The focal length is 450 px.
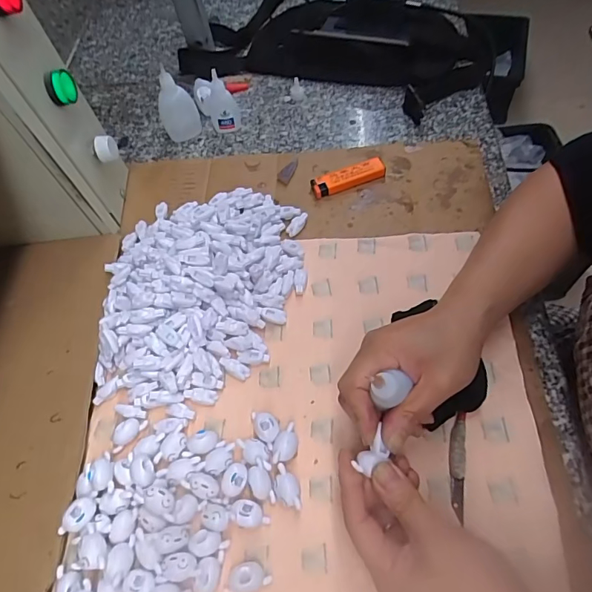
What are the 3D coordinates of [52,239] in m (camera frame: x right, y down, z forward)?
(-0.254, -0.058, 0.465)

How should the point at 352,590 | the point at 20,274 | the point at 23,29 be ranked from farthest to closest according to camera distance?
the point at 20,274 → the point at 23,29 → the point at 352,590

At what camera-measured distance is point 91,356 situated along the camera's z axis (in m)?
0.39

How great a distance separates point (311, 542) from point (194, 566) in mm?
82

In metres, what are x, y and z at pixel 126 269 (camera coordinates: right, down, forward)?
(-0.163, -0.025, 0.429)

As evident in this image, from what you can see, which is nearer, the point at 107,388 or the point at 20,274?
the point at 107,388

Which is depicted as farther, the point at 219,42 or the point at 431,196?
the point at 219,42

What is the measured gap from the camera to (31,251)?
0.47 m

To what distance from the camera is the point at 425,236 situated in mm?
437

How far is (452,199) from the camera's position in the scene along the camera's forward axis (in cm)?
45.8

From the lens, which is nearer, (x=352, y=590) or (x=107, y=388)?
(x=352, y=590)

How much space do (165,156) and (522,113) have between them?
3.942 ft

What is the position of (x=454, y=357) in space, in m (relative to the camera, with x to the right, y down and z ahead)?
(0.101, 0.040, 0.286)

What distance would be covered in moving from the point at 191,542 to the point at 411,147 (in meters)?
0.44

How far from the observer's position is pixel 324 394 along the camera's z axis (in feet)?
1.22

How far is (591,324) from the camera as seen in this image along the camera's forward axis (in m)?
0.32

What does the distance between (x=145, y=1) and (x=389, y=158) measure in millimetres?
494

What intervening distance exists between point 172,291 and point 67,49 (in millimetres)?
540

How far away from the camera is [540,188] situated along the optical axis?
0.37 meters

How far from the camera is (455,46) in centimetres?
55.2

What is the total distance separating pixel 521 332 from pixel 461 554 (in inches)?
7.94

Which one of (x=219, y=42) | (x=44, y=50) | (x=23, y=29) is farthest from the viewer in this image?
(x=219, y=42)

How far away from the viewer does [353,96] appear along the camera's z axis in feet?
1.83
